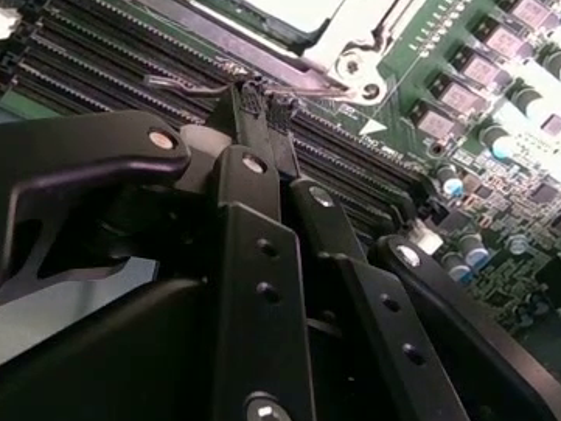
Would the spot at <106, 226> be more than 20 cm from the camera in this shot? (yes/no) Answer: no
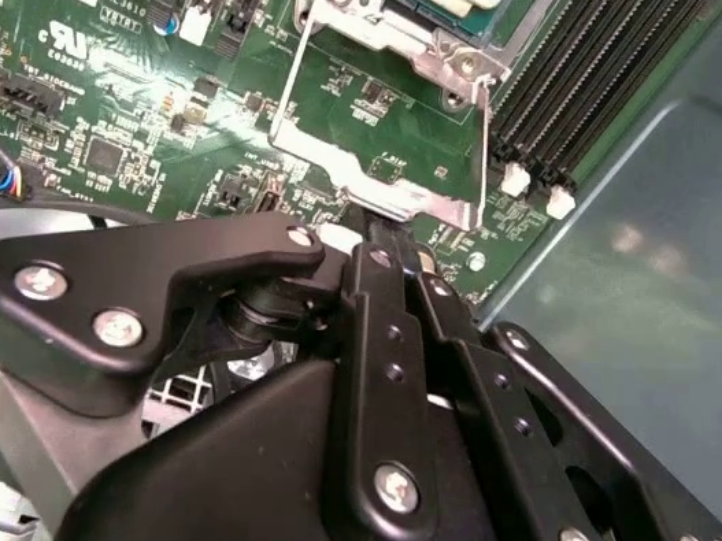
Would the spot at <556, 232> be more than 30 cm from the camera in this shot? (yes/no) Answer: no
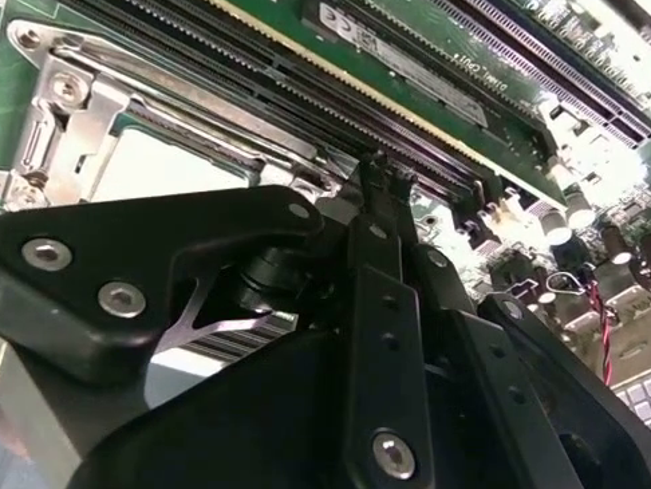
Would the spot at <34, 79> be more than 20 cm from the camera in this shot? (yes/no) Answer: no
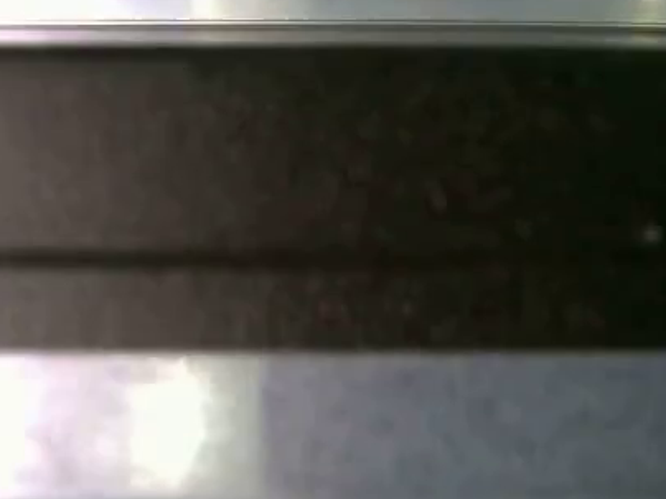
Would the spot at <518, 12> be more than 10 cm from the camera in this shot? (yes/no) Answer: yes
